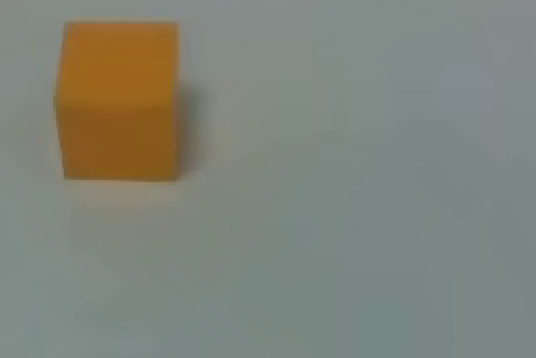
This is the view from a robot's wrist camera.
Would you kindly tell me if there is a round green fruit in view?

No, there is no round green fruit in view.

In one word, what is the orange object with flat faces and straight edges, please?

Cube

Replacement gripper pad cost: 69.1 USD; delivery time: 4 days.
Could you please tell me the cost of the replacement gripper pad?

The replacement gripper pad costs 69.1 USD.

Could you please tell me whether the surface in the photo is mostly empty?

Yes, most of the surface is empty.

